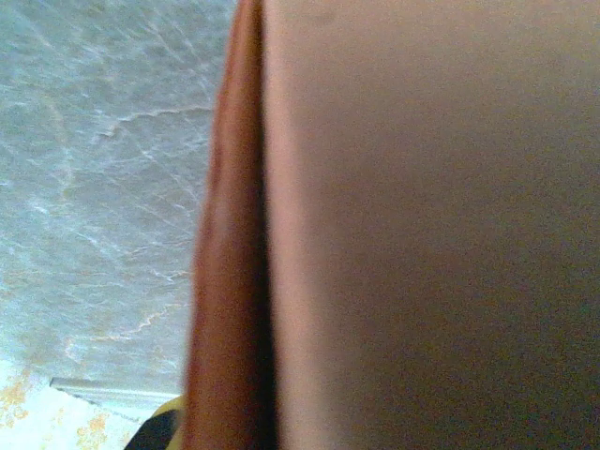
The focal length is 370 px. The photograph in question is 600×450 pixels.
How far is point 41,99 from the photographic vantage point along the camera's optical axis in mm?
101

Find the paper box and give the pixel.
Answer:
(422, 225)

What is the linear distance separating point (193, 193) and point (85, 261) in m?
0.09

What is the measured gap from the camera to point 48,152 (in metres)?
0.12

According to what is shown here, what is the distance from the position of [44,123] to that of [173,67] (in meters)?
0.05

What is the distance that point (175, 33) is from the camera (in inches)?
3.20

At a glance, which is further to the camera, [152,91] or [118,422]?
[118,422]

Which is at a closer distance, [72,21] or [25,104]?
[72,21]

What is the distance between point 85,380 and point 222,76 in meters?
0.42

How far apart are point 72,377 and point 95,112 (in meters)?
0.39

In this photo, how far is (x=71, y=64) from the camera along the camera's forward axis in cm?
9.1

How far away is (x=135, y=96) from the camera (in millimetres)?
96

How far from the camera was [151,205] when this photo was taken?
0.434ft

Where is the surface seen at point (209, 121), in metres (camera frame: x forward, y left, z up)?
(0.099, 0.023, 0.028)

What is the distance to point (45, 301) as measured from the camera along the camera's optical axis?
8.83 inches

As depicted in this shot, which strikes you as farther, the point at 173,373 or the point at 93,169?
the point at 173,373

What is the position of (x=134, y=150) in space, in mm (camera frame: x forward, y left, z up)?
(111, 49, 23)

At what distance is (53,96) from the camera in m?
0.10
